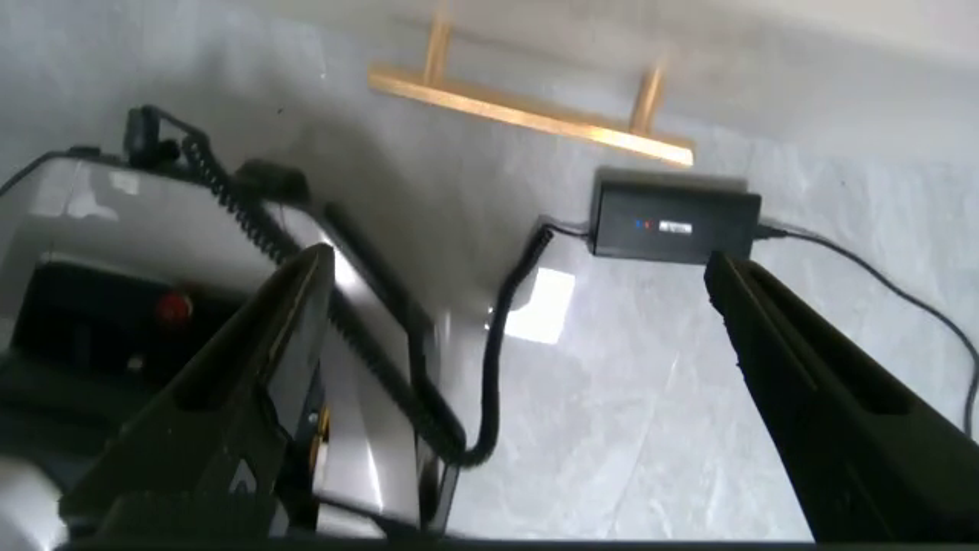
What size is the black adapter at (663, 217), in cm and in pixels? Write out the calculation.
Physical span ≈ 22.1 cm
Edges: (593, 211), (756, 225)
Span in the image = sqrt((756 - 593)^2 + (225 - 211)^2) = 164 px
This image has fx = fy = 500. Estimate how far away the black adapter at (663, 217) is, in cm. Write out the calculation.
Distance from the camera = focal length * physical span / span in the image = 500 * 22.1 / 164 = 67.4 cm
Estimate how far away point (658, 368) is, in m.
0.774
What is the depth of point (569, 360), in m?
0.777
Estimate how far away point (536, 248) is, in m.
0.717
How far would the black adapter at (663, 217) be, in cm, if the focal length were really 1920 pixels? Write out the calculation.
Distance from the camera = focal length * physical span / span in the image = 1920 * 22.1 / 164 = 258.7 cm
